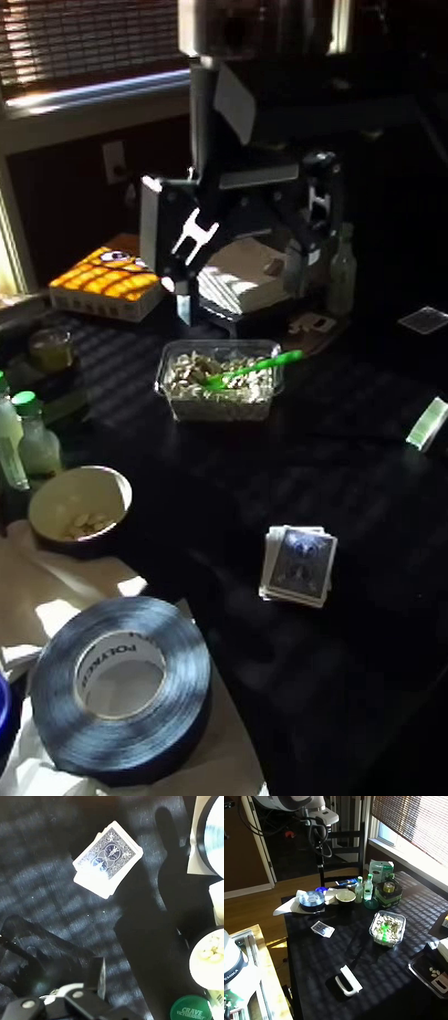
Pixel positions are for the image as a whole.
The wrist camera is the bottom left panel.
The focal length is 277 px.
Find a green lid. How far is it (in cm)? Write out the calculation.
Location: (191, 1012)
Edges: (170, 1009), (210, 1010)
Size in the image = sqrt((210 - 170)**2 + (1010 - 1009)**2) = 40 px
True size ~ 8.2 cm
Depth = focal length * true size / size in the image = 277 * 8.2 / 40 = 56.8 cm
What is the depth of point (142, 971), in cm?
53.4
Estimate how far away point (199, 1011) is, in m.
0.568
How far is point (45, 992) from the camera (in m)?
0.542
